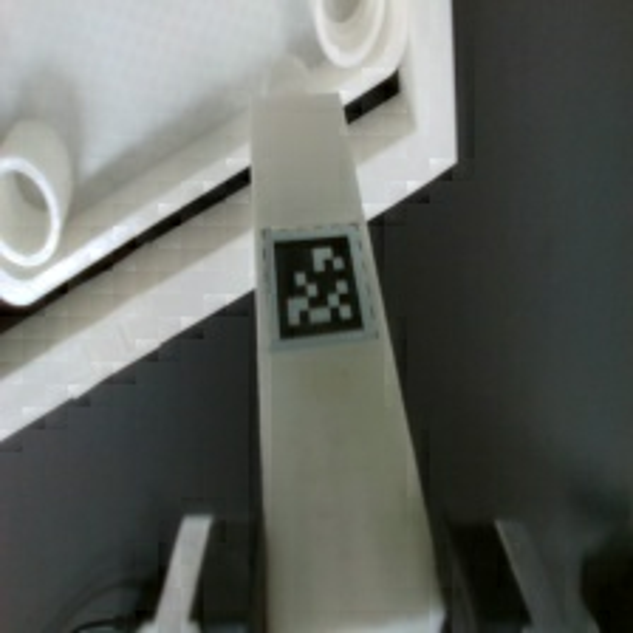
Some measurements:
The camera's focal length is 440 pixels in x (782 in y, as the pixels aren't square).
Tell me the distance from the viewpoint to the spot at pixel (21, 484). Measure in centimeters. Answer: 30.3
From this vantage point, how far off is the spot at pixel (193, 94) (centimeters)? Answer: 23.3
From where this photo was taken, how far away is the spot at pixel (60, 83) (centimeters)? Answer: 22.0
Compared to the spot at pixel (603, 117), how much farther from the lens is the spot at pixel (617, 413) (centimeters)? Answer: 10.2
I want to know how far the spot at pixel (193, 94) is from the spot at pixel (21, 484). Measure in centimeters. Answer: 20.1
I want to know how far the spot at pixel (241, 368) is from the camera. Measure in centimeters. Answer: 30.2
